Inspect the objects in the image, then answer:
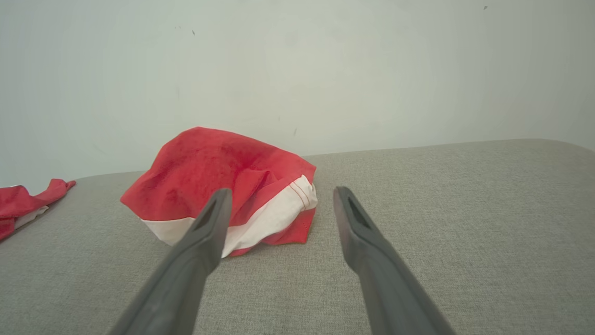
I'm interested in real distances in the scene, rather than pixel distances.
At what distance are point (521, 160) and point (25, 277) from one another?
0.65 metres

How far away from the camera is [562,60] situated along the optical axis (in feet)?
1.66

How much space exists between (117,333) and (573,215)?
0.37m

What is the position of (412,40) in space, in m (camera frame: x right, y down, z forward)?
(0.232, -0.254, 0.533)

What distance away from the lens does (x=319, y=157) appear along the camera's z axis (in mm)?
467

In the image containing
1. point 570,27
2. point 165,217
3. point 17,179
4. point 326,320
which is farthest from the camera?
point 17,179

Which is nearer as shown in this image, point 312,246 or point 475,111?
point 312,246

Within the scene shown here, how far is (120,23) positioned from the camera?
0.59 metres

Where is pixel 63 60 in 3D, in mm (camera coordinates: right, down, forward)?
(-602, -276, 645)

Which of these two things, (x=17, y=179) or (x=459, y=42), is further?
(x=17, y=179)

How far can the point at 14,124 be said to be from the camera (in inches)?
29.59

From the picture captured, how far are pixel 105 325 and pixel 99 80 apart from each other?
672 millimetres

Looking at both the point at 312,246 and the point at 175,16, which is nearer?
the point at 312,246

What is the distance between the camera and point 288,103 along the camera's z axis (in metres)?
0.61

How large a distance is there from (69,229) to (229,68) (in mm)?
442

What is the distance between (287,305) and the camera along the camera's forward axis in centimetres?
19.7

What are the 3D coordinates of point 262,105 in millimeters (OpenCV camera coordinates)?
(-83, -148, 626)

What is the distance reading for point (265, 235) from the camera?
234 mm

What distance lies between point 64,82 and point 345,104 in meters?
0.74

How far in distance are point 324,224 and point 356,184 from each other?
9.1 centimetres

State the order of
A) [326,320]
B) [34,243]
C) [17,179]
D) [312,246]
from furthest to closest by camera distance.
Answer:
[17,179]
[34,243]
[312,246]
[326,320]

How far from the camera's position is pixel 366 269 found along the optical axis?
7.6 cm

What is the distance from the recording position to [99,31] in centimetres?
60.3
